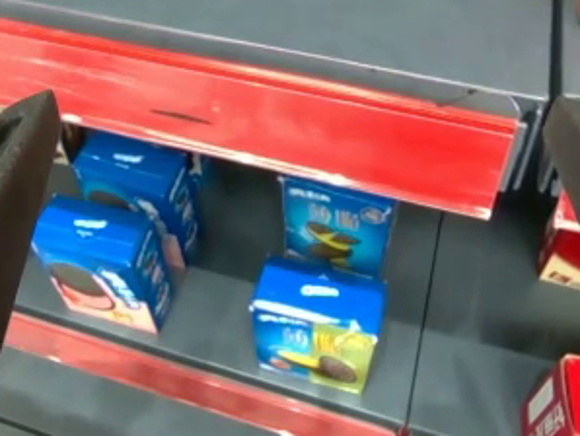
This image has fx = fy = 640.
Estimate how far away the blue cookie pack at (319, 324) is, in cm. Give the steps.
True size ≈ 9.9 cm
Endpoints: (251, 307), (375, 338)
Apparent size = √((375 - 251)² + (338 - 307)²) = 128 px
Depth = focal length × true size / apparent size = 640 × 9.9 / 128 = 49.5 cm
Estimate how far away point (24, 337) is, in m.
0.660
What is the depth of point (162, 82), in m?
0.268
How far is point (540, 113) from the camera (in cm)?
23.2
